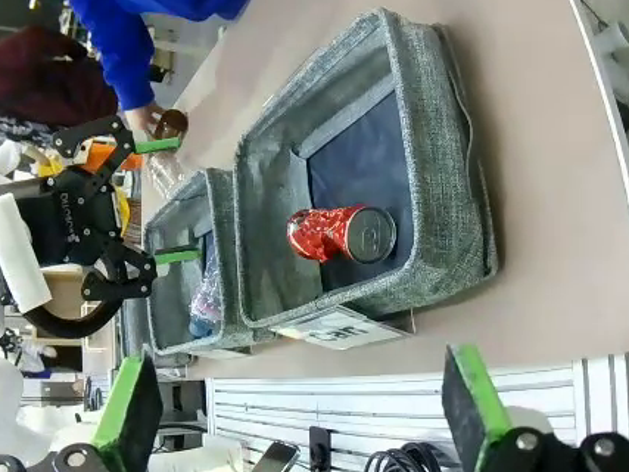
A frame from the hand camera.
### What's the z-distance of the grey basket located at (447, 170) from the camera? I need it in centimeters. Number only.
36.1

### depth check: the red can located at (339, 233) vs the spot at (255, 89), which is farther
spot at (255, 89)

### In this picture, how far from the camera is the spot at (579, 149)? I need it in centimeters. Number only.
32.5

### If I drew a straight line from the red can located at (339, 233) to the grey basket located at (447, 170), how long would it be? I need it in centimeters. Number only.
15.1

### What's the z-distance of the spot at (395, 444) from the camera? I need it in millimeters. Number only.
662

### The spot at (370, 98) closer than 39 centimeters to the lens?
no

